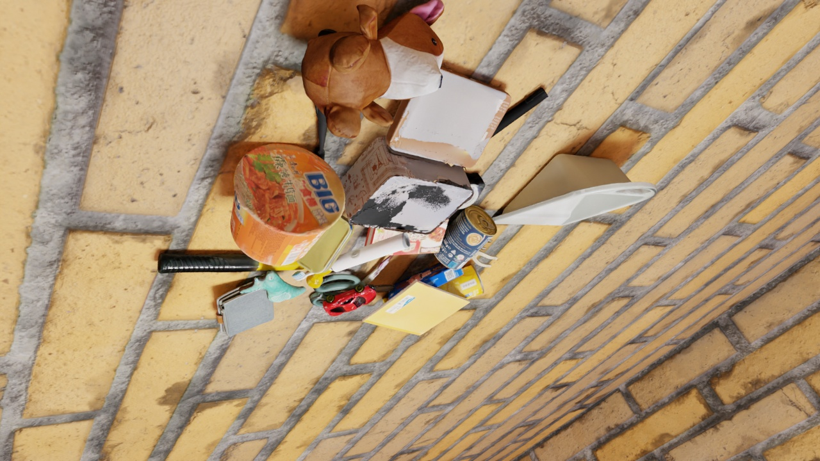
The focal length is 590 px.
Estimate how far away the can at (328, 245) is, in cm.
93.2
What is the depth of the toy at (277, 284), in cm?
100.0
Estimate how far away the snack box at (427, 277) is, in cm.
120.3
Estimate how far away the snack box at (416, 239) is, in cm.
106.5
